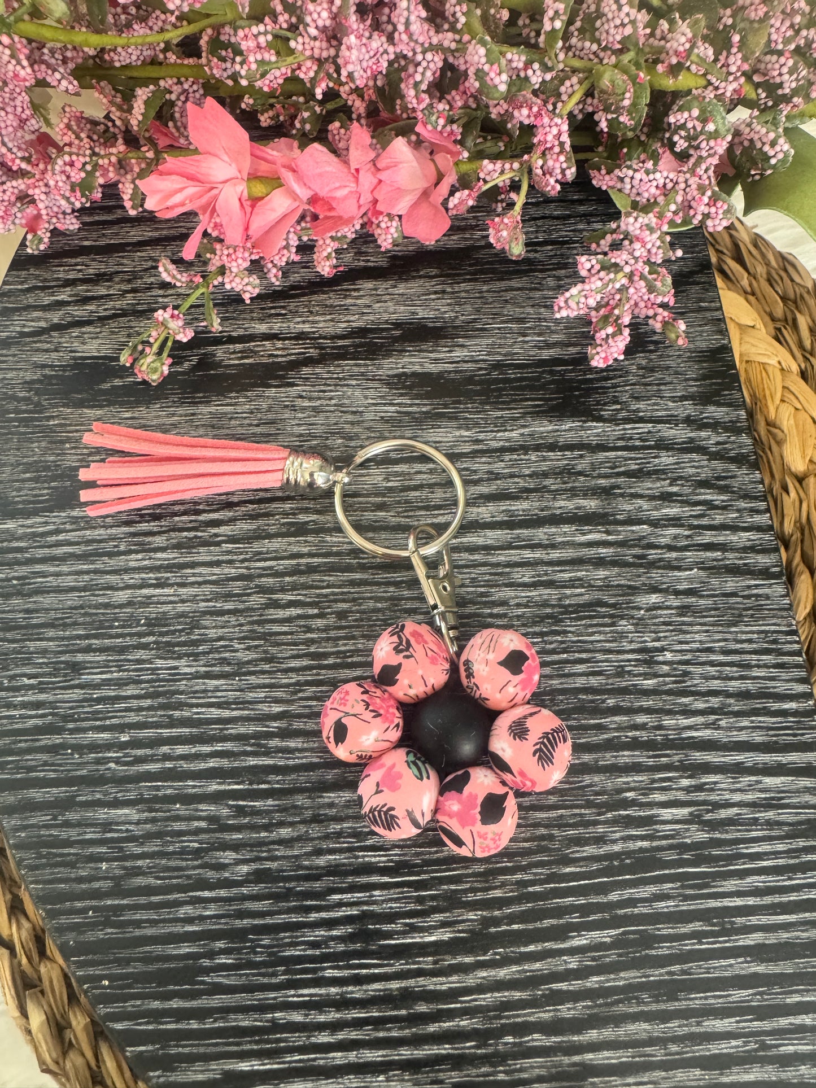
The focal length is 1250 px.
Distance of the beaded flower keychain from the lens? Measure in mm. 281 mm
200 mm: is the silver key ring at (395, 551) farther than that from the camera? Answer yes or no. yes
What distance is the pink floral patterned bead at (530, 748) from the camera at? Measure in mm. 271 mm
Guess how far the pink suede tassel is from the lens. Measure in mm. 311 mm
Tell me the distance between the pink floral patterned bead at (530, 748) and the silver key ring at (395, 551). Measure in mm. 60 mm
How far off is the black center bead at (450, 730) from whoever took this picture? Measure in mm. 278 mm
